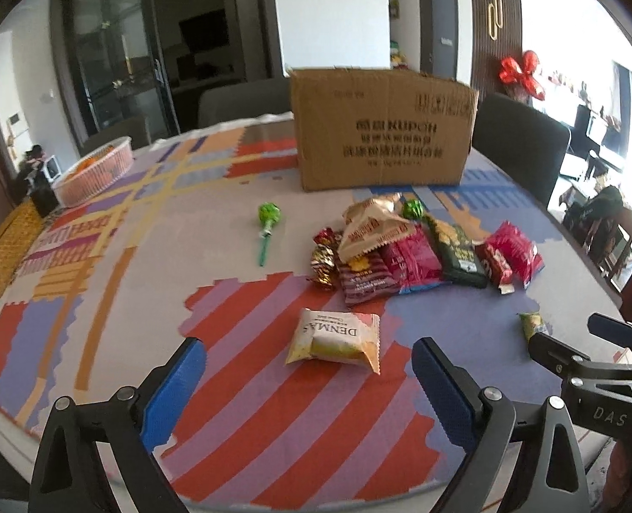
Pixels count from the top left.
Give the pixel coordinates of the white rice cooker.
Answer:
Not in the image
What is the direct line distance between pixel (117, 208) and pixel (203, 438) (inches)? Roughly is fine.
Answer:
About 17 inches
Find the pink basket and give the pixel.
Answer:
(94, 169)
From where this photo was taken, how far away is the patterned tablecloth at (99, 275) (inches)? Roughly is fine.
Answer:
About 10 inches
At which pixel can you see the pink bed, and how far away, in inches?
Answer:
Not in view
